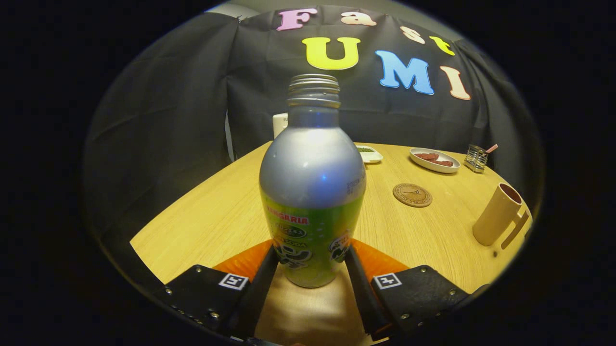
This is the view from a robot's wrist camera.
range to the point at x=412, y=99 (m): 0.606
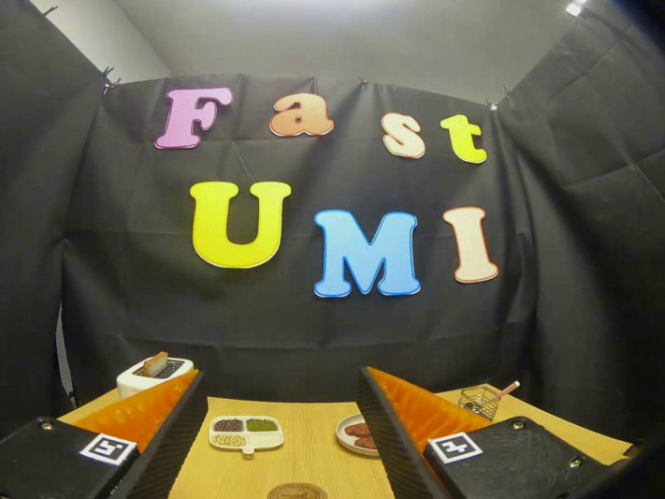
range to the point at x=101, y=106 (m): 0.857
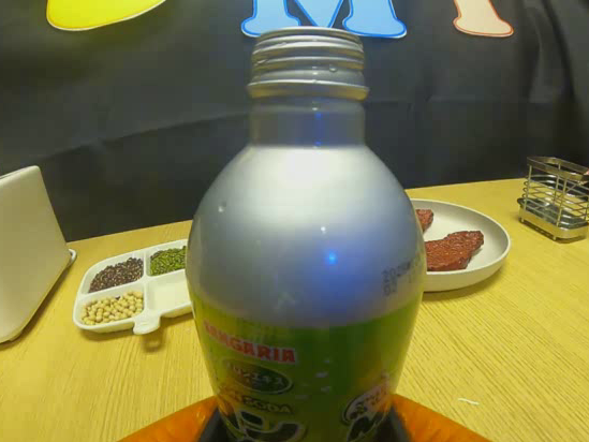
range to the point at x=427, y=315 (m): 0.252
